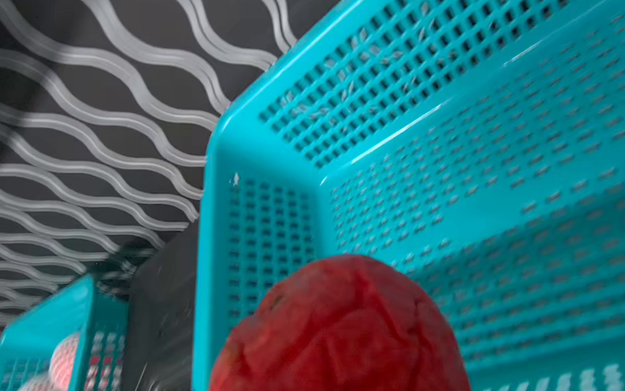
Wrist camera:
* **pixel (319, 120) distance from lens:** 11.8 in
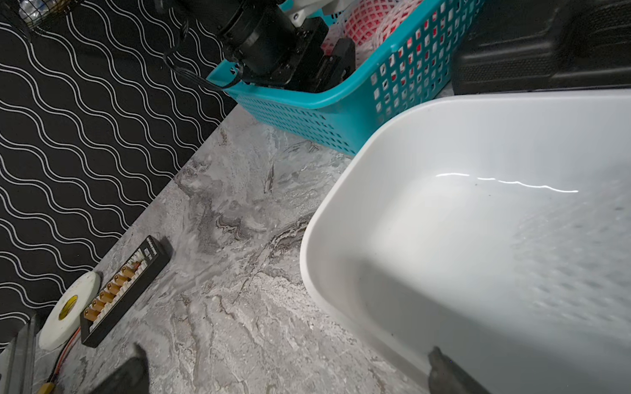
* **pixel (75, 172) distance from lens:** 19.8 in
